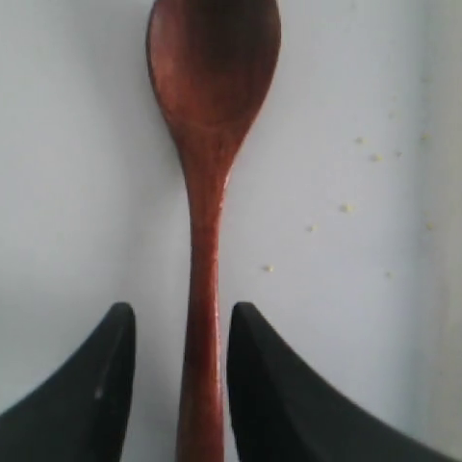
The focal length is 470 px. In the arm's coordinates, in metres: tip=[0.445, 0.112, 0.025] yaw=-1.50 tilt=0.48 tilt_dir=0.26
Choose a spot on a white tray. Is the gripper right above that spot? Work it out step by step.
White tray: pixel (30, 163)
Spot straight below the gripper: (187, 329)
Offset right in the picture ~ -0.056 m
Offset up in the picture ~ 0.052 m
Picture right, in the arm's axes = (cos(yaw), sin(yaw)) = (cos(-1.50), sin(-1.50)) = (0.071, -0.997)
Picture up, in the arm's axes = (-sin(yaw), cos(yaw)) = (0.997, 0.071)
Move = offset right * picture right + offset up * picture up = -0.056 * (0.071, -0.997) + 0.052 * (0.997, 0.071) = (0.048, 0.060) m
Target = tip + move = (0.445, 0.112) + (0.048, 0.060) = (0.493, 0.172) m
Length of the move = sqrt(0.048**2 + 0.060**2) = 0.077 m
Lined up (within 0.02 m)? 0.077 >= 0.02, so no
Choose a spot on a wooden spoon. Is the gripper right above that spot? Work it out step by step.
Wooden spoon: pixel (212, 48)
Spot straight below the gripper: (187, 329)
Offset right in the picture ~ 0.006 m
Offset up in the picture ~ 0.085 m
Picture right, in the arm's axes = (cos(yaw), sin(yaw)) = (cos(-1.50), sin(-1.50)) = (0.071, -0.997)
Picture up, in the arm's axes = (-sin(yaw), cos(yaw)) = (0.997, 0.071)
Move = offset right * picture right + offset up * picture up = 0.006 * (0.071, -0.997) + 0.085 * (0.997, 0.071) = (0.085, 0.000) m
Target = tip + move = (0.445, 0.112) + (0.085, 0.000) = (0.530, 0.112) m
Length of the move = sqrt(0.085**2 + 0.000**2) = 0.085 m
Lined up (within 0.02 m)? 0.085 >= 0.02, so no
